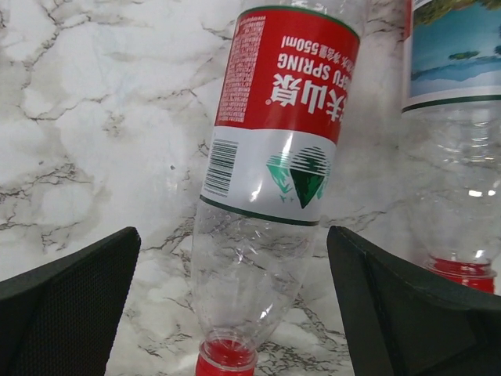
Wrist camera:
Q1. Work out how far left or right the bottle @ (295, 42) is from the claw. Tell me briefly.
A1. Roughly 28 mm right.

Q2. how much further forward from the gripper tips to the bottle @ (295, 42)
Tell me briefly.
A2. Roughly 61 mm.

